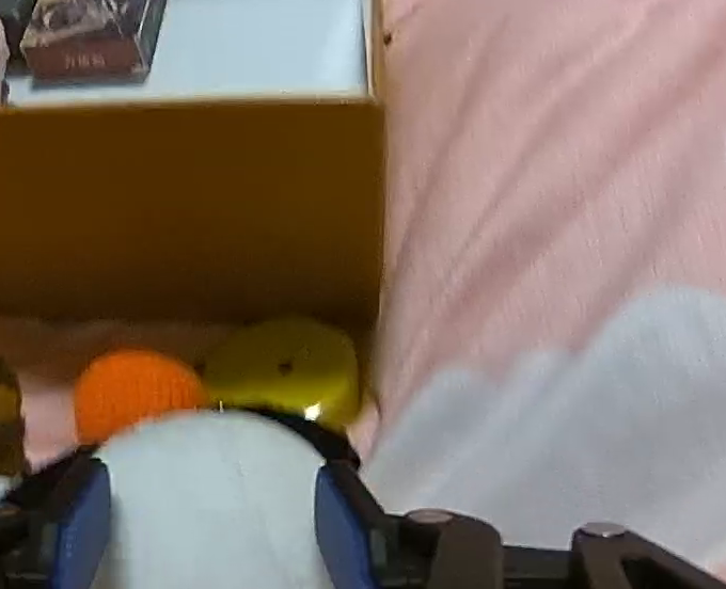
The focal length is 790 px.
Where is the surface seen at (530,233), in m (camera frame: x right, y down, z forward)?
(0.047, -0.017, 0.222)

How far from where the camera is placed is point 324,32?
0.35 metres

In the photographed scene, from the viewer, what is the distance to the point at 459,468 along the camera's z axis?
19.9 cm

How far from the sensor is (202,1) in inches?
14.43

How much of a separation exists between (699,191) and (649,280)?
2.8cm

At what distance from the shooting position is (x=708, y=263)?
0.18 meters

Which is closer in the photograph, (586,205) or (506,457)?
(506,457)

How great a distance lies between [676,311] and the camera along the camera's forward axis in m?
0.18

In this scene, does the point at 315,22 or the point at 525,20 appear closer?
the point at 525,20

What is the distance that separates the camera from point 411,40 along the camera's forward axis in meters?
0.34

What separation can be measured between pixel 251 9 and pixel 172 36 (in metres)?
0.04

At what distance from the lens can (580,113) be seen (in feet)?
0.79

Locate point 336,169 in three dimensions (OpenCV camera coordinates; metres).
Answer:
(-0.007, -0.033, 0.209)

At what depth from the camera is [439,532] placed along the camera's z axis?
10.0 cm

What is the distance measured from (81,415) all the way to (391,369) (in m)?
0.10

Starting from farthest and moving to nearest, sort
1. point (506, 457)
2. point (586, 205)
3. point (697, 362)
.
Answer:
1. point (586, 205)
2. point (506, 457)
3. point (697, 362)

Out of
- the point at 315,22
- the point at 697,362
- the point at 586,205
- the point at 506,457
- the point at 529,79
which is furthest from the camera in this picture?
the point at 315,22

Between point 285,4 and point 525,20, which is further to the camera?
point 285,4

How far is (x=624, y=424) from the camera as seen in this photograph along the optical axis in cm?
17.5

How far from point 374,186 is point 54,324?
144mm

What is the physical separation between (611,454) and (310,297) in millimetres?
127

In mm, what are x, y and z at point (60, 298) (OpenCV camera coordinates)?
(-108, 1, 273)

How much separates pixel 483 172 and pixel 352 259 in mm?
51
